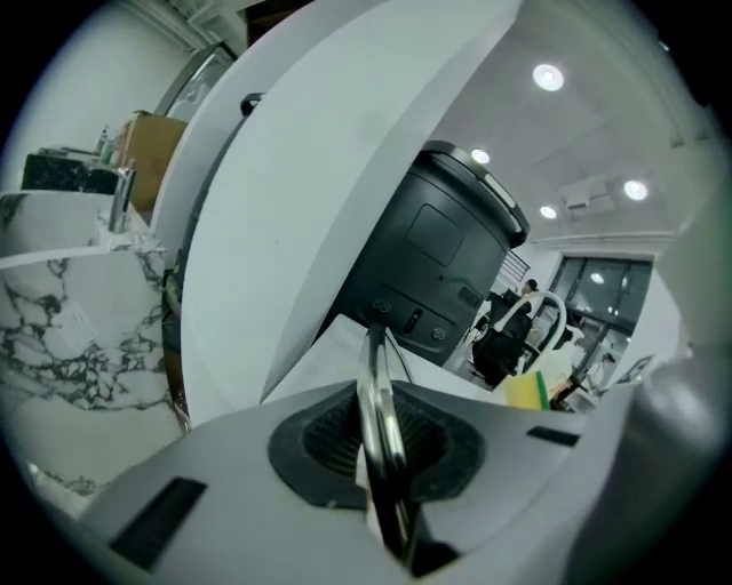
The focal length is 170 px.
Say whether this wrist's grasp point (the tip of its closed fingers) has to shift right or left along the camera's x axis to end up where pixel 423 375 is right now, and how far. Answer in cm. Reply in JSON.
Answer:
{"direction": "right", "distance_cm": 11.8}

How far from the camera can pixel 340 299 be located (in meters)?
0.48

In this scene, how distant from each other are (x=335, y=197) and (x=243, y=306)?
177mm

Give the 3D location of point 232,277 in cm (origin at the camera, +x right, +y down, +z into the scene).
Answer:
(-17.5, -1.8, 19.0)

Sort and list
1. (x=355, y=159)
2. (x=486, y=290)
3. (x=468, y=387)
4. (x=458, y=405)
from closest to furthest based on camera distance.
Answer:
(x=458, y=405) < (x=355, y=159) < (x=468, y=387) < (x=486, y=290)

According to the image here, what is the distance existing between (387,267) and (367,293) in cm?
8.7

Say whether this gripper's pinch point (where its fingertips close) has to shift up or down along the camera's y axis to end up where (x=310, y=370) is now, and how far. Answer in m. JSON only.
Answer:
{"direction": "down", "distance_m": 0.055}

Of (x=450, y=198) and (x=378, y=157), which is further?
(x=450, y=198)

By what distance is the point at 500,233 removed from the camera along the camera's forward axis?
46.5cm

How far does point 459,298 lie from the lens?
1.644 feet

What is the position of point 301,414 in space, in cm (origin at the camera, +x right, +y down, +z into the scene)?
(-2.8, 5.2, 6.0)

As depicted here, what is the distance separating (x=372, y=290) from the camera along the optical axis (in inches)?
18.58

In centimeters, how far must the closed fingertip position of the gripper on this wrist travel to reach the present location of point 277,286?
14.6

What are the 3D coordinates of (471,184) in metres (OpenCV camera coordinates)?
(0.290, -0.297, 0.392)

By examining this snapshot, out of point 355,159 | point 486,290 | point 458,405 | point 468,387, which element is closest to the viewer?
point 458,405

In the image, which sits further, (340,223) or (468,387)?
(468,387)

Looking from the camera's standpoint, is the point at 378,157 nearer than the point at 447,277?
Yes

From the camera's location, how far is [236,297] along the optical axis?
0.19 meters

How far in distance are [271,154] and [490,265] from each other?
2.031 ft

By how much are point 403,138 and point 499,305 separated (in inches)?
63.62

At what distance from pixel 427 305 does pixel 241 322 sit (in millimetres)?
453

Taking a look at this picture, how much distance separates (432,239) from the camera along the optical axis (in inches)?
17.53

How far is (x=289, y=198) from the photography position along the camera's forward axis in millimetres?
167

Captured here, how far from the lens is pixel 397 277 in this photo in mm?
466

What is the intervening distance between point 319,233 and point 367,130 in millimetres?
126

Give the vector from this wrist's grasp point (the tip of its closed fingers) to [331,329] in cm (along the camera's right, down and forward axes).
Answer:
(-7.8, 2.2, 21.5)

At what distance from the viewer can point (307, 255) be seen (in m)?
0.17
